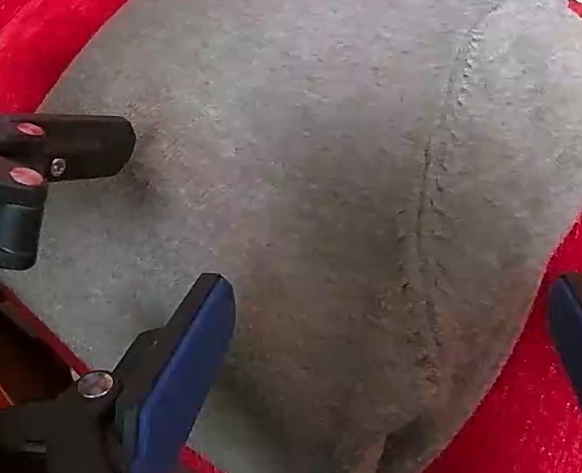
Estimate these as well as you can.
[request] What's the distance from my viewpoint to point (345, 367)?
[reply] 152 millimeters
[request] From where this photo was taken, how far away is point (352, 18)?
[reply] 205 millimeters
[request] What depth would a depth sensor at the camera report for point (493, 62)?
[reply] 186 millimeters
